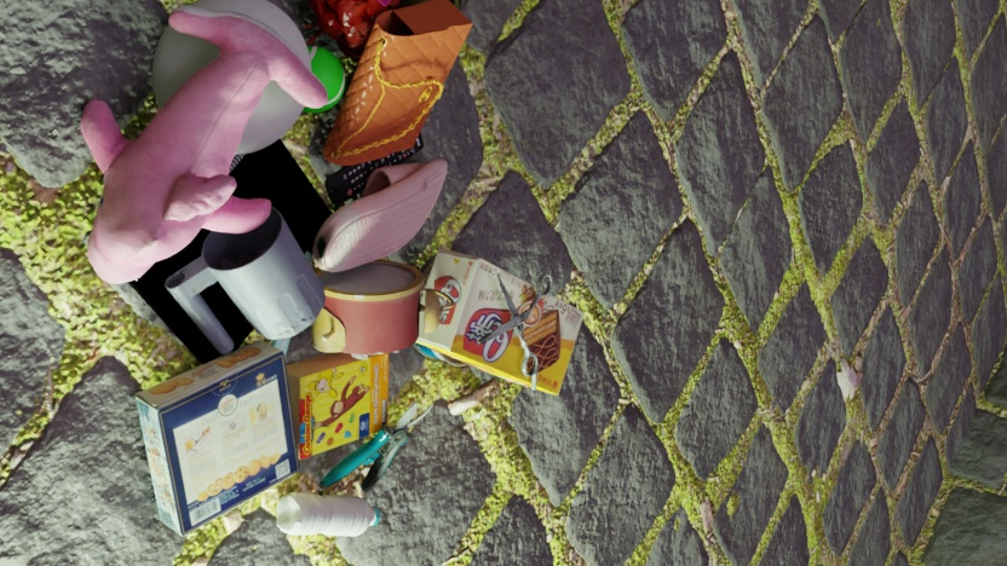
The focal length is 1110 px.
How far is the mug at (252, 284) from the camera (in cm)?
104.6
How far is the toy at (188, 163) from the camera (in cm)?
93.5
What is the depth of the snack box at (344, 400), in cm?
118.6
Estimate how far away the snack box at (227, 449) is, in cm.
107.4
